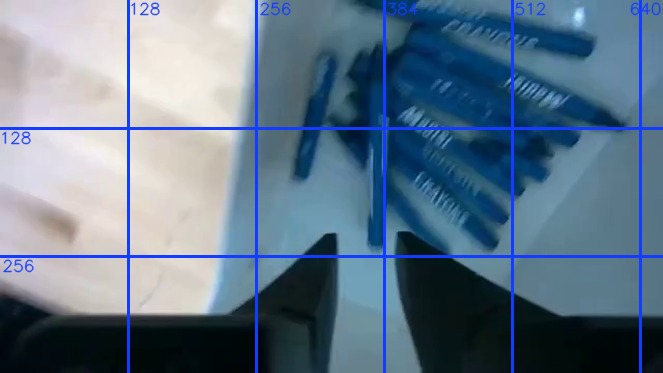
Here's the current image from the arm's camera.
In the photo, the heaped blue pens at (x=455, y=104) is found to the right of the gripper.
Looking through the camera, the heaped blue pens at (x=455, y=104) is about 0.127 m away.
